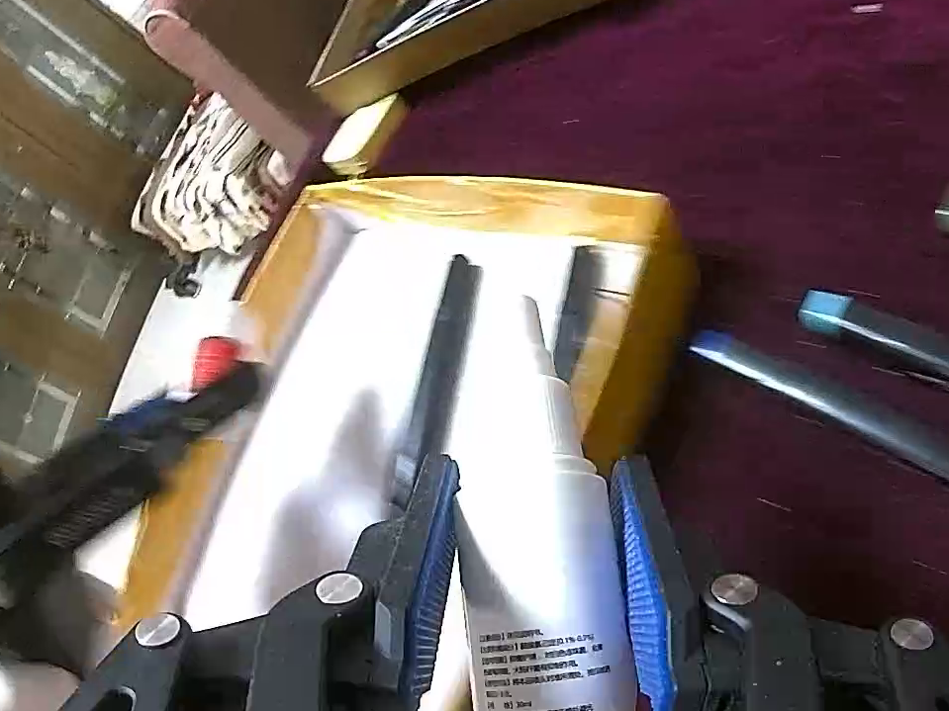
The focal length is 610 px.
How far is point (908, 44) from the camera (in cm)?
21.1
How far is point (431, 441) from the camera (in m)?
0.235
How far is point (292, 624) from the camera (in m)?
0.068
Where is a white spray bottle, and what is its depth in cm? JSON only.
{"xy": [553, 681], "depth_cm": 8.8}
